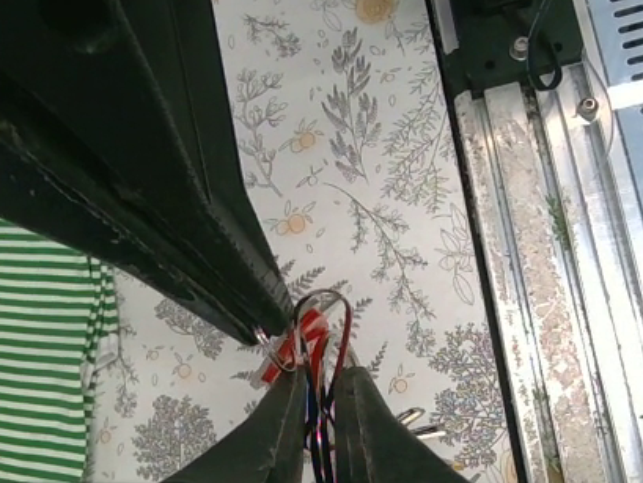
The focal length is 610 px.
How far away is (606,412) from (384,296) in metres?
0.141

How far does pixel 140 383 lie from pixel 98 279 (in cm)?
7.8

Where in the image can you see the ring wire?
[304,306]

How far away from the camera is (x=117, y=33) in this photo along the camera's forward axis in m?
0.077

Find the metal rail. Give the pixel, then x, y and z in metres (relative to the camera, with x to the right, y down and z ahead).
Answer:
(580, 279), at (0.148, 0.022, 0.344)

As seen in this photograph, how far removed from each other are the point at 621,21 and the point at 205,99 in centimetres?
34.1

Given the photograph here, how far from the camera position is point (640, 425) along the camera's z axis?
0.314 metres

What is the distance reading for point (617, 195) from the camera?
1.153 ft

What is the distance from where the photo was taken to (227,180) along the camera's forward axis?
0.128 m

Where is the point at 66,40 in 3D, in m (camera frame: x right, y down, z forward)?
(-0.030, -0.024, 0.075)

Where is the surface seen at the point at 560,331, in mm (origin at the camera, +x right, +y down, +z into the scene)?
(135, 51, 340)

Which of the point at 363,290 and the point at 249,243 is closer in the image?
the point at 249,243

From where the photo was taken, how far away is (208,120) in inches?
5.01

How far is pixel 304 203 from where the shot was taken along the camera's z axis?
40.7cm

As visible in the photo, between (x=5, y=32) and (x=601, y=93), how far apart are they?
0.367 metres

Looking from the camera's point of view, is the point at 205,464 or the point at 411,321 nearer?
the point at 205,464

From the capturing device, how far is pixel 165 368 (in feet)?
1.324

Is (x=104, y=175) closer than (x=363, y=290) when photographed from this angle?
Yes

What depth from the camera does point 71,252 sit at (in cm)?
43.3
